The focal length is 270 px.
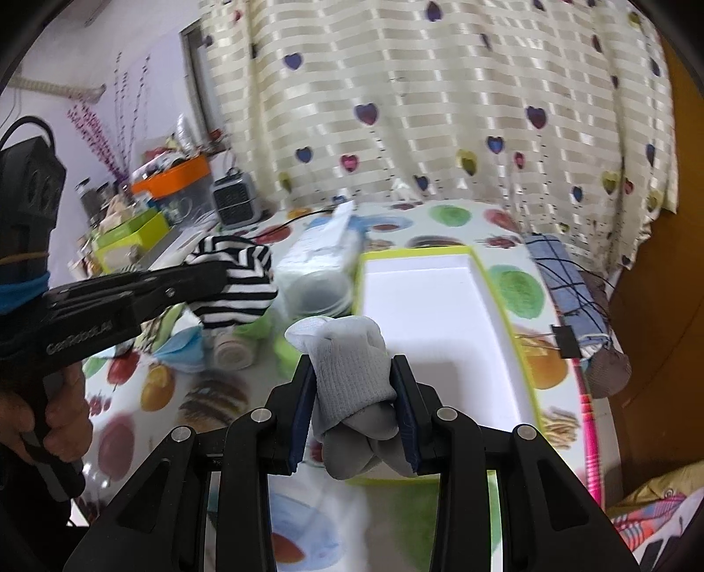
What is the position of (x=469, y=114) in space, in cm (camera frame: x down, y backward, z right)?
(-43.9, -50.4, 28.9)

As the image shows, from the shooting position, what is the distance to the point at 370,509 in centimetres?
15.5

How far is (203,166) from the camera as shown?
2.450 ft

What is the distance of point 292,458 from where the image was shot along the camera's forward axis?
6.5cm

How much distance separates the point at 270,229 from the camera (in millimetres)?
583

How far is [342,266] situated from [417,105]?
513 millimetres

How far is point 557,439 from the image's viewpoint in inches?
6.09

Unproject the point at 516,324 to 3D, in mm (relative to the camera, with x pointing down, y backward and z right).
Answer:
(33, -266, 189)

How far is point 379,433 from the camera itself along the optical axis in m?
0.090

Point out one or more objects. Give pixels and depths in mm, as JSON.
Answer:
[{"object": "rolled grey sock", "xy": [352, 374], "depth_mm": 98}, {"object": "jar", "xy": [317, 290], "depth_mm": 275}, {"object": "tray", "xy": [422, 299], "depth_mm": 322}]

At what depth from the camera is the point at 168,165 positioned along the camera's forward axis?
0.631m

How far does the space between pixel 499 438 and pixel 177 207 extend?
3.210 feet

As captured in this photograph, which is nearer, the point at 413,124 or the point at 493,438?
the point at 493,438

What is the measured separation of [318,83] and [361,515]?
0.805 m

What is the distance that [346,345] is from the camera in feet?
0.351

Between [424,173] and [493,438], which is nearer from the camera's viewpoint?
[493,438]

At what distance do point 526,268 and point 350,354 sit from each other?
0.349m

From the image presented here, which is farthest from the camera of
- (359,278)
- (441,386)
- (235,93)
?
(235,93)
